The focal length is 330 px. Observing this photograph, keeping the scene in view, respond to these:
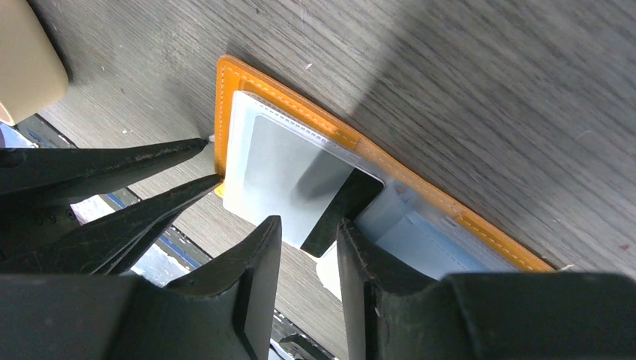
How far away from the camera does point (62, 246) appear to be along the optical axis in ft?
0.38

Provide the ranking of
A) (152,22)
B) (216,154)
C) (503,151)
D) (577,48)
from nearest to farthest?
(577,48) < (503,151) < (152,22) < (216,154)

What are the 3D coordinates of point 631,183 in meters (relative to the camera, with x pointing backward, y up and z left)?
(-0.076, 0.000, -0.075)

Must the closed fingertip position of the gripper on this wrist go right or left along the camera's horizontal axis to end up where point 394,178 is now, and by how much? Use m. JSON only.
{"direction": "right", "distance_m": 0.031}

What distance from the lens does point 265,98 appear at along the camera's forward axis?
0.12m

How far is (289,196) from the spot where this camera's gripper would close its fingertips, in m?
0.01

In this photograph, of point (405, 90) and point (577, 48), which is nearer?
point (577, 48)

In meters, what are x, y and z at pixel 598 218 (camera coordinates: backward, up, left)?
(-0.086, -0.009, -0.077)

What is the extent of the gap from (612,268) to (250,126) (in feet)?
0.41

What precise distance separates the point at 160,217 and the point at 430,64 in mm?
125

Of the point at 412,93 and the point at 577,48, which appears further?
the point at 412,93

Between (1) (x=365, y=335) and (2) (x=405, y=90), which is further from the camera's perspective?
(2) (x=405, y=90)

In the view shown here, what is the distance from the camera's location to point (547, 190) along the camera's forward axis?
8.9 centimetres

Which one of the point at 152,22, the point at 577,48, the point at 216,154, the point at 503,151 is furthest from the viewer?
the point at 216,154

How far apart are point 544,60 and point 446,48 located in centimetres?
2.1

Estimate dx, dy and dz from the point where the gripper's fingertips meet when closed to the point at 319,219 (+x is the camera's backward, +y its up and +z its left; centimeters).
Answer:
(-0.2, 0.2, -0.6)

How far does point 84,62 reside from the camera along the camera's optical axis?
0.625 ft

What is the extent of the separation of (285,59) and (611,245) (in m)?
0.11

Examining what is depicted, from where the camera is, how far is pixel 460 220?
11.0 centimetres

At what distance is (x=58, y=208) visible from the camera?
0.15 metres

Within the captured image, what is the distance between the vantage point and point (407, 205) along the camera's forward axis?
0.11 m

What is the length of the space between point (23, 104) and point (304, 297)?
8.84 inches

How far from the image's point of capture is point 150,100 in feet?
0.58

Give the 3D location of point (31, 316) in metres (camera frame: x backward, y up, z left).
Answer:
(-0.031, -0.013, 0.028)

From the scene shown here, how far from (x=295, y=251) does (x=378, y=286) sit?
14.5 cm

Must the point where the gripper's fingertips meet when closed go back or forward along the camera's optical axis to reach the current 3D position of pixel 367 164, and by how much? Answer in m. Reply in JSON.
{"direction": "back", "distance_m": 0.034}

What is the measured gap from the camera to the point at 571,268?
0.10m
